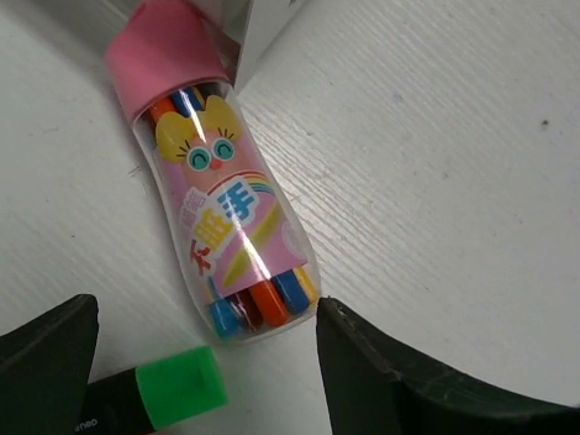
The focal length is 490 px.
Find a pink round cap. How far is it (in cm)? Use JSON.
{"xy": [163, 53], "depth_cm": 17.3}
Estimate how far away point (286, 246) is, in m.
0.173
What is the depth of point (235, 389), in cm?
21.2
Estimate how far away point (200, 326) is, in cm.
21.1
